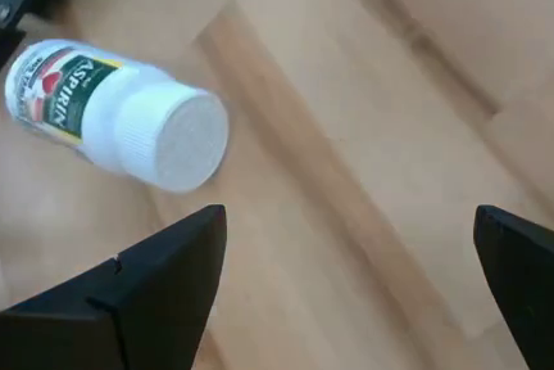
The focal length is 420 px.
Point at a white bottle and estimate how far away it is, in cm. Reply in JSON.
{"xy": [144, 122], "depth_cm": 16.4}
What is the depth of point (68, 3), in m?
0.279
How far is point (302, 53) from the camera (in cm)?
18.0
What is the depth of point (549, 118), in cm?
13.0
